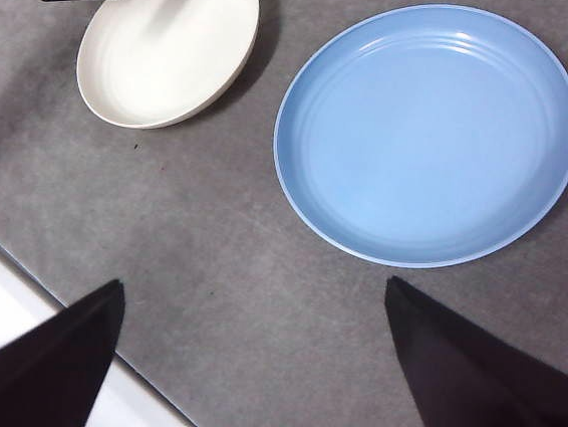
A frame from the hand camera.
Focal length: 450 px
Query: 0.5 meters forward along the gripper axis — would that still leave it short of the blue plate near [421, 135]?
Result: nope
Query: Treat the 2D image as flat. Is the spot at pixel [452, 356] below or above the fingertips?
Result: below
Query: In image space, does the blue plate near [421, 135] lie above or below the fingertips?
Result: above
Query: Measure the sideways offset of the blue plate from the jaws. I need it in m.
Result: 0.122 meters right
